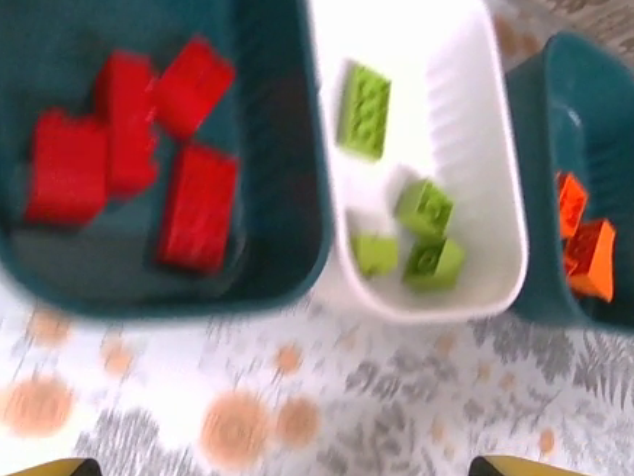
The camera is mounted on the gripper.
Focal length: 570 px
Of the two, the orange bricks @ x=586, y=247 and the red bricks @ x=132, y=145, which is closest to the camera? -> red bricks
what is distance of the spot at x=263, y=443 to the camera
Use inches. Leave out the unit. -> 12.5
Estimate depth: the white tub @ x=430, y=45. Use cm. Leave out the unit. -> 45.2
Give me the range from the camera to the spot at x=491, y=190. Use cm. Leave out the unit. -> 41.8
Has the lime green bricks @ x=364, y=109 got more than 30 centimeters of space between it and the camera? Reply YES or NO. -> YES
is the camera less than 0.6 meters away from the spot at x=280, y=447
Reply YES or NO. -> YES
